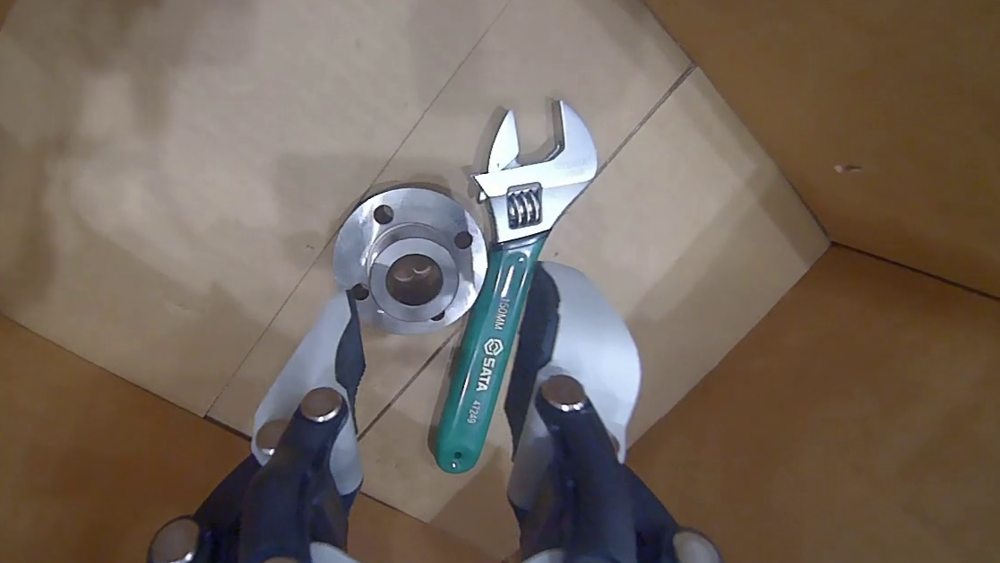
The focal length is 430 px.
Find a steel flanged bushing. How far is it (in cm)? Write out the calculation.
Location: (409, 255)
Endpoints: (372, 196), (449, 323)
Size in pixels = √((449 - 372)² + (323 - 196)²) = 149 px
Real size ≈ 5.5 cm
Depth = focal length × real size / size in pixels = 430 × 5.5 / 149 = 15.9 cm
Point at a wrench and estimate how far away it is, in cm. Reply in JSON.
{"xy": [529, 196], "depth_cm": 15.0}
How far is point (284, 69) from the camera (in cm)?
13.1
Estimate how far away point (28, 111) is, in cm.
12.3
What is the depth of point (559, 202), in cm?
15.2
